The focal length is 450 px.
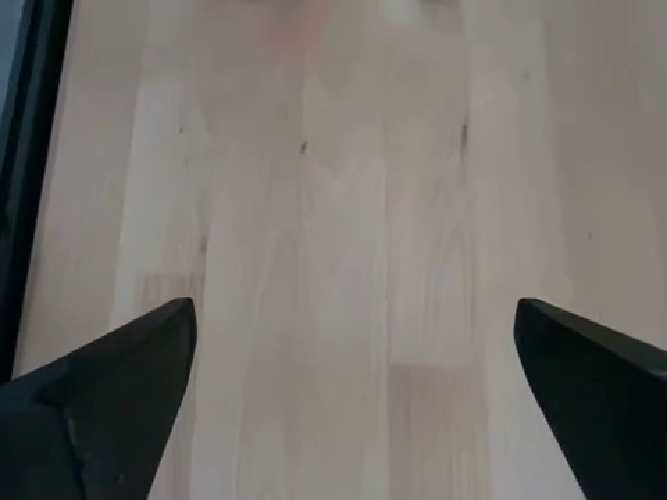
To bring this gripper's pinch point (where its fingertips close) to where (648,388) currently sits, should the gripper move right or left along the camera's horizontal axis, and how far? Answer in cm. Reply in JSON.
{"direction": "right", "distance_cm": 4.3}

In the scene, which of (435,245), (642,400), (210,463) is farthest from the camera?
(435,245)

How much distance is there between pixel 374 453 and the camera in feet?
0.691

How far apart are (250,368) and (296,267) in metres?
0.055

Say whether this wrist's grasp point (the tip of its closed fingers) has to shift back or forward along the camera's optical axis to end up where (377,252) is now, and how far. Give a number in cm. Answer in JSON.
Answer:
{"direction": "forward", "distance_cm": 12.3}

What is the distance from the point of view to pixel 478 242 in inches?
9.21

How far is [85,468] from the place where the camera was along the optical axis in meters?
0.063

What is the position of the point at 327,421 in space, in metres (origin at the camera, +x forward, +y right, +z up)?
(0.214, -0.003, -0.081)

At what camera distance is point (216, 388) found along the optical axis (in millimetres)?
217

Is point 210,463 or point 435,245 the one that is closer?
point 210,463

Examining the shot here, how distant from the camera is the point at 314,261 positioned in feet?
0.758

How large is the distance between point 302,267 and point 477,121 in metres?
0.125

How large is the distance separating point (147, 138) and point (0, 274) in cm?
10.3

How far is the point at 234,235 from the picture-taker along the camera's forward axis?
0.768ft

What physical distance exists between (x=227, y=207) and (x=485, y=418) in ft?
0.543

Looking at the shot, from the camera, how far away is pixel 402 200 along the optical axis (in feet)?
0.784

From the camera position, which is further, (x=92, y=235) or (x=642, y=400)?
(x=92, y=235)

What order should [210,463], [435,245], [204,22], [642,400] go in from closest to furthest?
[642,400]
[210,463]
[435,245]
[204,22]

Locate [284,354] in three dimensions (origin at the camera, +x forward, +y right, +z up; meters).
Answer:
(0.220, -0.024, -0.051)

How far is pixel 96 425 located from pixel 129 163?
208 millimetres

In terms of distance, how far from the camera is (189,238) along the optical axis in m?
0.234

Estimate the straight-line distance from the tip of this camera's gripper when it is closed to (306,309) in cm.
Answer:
11.8

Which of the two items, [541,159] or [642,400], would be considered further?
[541,159]

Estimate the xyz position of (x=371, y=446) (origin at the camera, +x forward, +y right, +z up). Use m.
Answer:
(0.211, 0.018, -0.092)

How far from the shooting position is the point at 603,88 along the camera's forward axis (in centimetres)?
25.5

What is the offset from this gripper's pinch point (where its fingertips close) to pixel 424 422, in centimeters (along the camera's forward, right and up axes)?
(10.4, 3.7, -6.3)

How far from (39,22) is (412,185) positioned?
0.785 feet
